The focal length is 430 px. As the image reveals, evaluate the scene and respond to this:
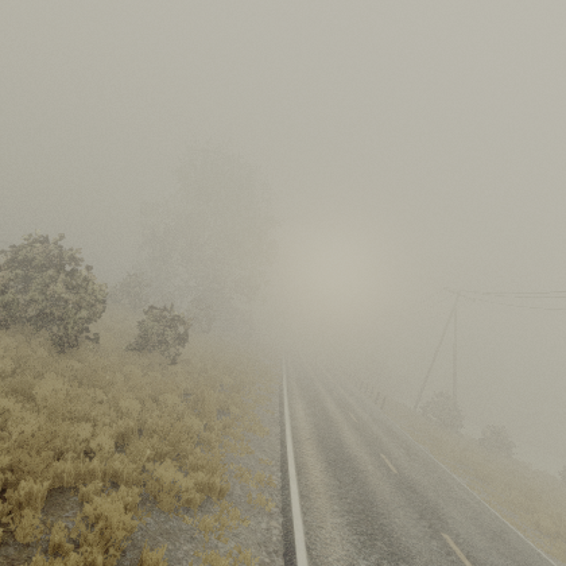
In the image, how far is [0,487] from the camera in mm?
5817

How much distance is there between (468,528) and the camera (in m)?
12.0

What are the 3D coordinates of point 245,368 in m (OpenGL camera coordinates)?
(-2.37, -5.10, -26.30)

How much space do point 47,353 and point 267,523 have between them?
801 centimetres

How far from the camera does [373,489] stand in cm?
1198

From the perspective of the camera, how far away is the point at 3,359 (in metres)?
10.6

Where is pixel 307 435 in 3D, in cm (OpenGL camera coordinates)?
(76, -520, -1532)

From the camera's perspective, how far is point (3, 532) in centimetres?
523

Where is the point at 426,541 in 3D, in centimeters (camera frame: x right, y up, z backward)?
(296, -541, -983)

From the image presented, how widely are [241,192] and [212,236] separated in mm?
6161

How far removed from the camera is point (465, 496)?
15.8 meters

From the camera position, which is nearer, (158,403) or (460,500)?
(158,403)

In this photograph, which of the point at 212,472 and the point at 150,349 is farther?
the point at 150,349

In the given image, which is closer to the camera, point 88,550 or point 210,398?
point 88,550

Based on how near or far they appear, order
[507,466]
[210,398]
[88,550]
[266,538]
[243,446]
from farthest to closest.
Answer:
[507,466], [210,398], [243,446], [266,538], [88,550]

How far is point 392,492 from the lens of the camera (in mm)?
12417

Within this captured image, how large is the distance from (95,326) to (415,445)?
54.6ft

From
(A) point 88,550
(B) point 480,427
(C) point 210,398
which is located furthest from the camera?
(B) point 480,427

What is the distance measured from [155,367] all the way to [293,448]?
243 inches

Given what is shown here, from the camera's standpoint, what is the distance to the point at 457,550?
32.9 feet
